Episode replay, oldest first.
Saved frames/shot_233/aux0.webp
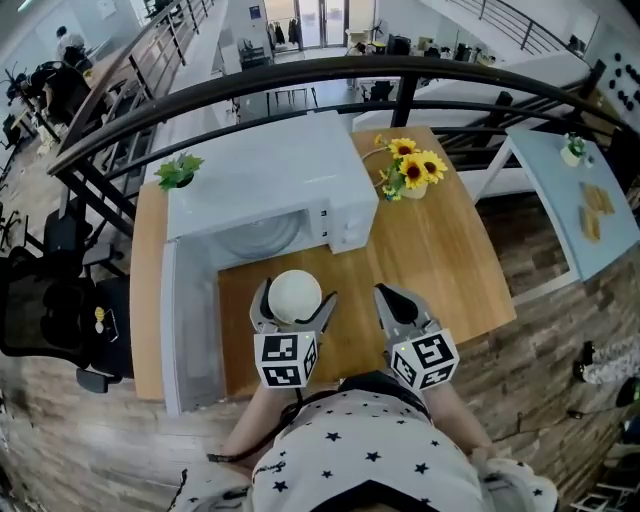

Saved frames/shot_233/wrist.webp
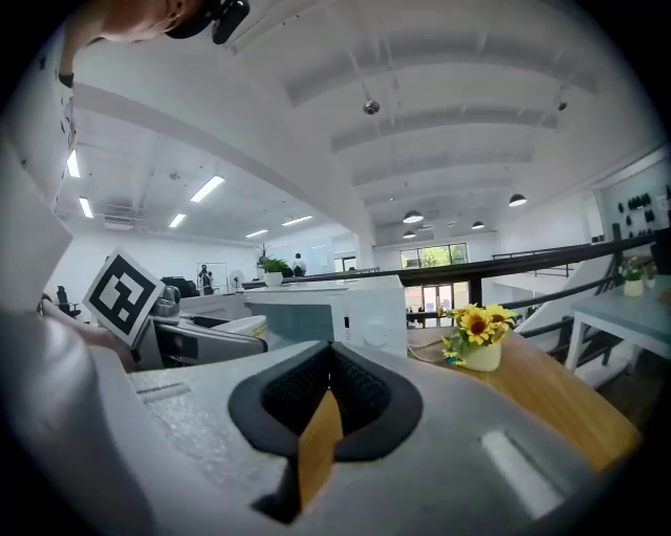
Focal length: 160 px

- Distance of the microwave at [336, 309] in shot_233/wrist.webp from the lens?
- 1.0 feet
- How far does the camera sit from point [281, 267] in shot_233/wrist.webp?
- 1.7 feet
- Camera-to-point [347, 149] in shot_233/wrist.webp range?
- 9.6 feet
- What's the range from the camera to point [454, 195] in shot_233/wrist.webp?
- 13.9 feet
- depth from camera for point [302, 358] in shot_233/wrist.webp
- 0.3 feet
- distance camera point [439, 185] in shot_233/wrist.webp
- 13.1 feet
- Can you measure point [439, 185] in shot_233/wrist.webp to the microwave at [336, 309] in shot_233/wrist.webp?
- 18.1 feet
